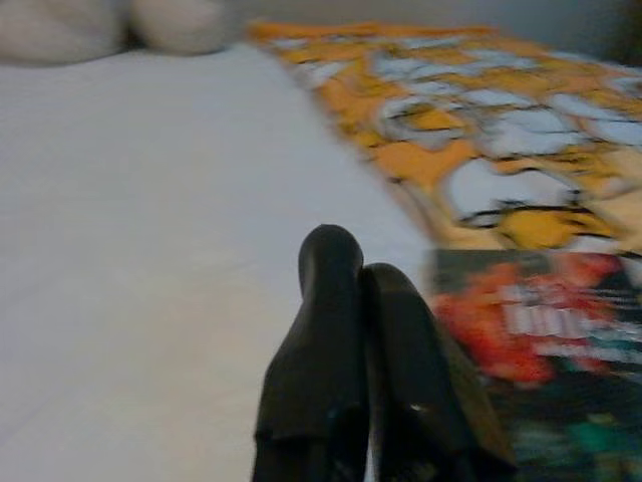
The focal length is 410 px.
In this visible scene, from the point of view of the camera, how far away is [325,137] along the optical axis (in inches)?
21.64

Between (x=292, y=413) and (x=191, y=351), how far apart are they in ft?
0.73

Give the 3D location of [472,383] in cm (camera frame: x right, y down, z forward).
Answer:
(2.5, 2.3, 6.8)

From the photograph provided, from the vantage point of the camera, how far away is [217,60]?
2.783 ft

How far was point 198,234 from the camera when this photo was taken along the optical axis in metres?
0.37

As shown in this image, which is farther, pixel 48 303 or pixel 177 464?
pixel 48 303

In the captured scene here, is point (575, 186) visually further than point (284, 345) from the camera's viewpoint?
Yes

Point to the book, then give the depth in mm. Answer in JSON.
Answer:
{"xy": [542, 341], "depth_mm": 255}

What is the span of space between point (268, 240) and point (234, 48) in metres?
0.72

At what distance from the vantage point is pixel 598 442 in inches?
8.45

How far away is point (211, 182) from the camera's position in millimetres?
444

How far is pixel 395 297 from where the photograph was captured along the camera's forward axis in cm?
7.8

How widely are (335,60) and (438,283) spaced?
2.047 ft

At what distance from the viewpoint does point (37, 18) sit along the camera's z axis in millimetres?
808

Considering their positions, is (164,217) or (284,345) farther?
(164,217)

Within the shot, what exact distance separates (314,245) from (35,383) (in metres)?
0.24

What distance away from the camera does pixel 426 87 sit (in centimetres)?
70.7

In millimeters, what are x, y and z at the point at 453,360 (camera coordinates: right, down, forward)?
(21, 20, 68)
